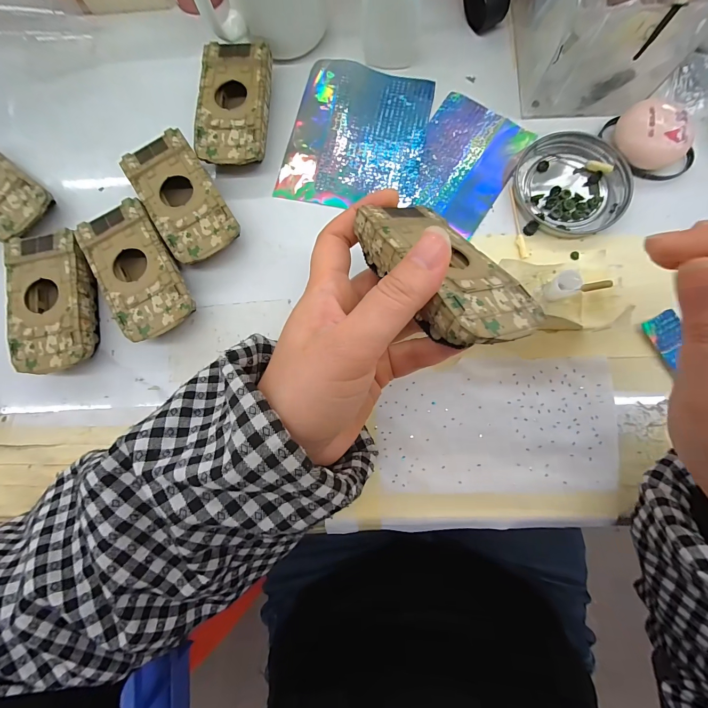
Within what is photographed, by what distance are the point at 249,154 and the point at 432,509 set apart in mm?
279

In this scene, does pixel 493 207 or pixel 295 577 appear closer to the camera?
pixel 493 207

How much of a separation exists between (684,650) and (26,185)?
21.61 inches

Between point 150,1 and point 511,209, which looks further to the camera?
point 150,1

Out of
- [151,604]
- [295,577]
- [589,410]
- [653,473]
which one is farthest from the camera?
[295,577]

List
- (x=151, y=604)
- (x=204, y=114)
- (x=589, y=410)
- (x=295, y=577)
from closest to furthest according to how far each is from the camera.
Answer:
(x=151, y=604)
(x=589, y=410)
(x=204, y=114)
(x=295, y=577)

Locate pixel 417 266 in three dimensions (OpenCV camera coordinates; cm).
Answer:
(2.4, -3.3, 12.5)

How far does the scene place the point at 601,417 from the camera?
0.705 ft

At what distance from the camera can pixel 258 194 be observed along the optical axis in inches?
9.93

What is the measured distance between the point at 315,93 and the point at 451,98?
4.29 inches

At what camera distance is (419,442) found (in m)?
0.218

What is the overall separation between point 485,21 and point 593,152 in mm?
136

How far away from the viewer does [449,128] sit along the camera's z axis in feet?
0.834

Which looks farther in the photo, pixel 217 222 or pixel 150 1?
pixel 150 1

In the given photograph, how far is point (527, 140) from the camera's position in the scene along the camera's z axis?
248 millimetres

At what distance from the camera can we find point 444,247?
0.402 ft

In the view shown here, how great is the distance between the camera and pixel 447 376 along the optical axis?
0.224 meters

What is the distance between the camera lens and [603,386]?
218mm

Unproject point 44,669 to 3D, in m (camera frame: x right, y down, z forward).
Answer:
(-0.150, 0.153, 0.158)

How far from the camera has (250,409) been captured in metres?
0.125

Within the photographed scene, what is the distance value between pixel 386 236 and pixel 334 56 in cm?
22.6

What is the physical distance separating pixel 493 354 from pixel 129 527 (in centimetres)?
22.3

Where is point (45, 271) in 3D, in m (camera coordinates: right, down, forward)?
(-0.213, -0.057, 0.226)
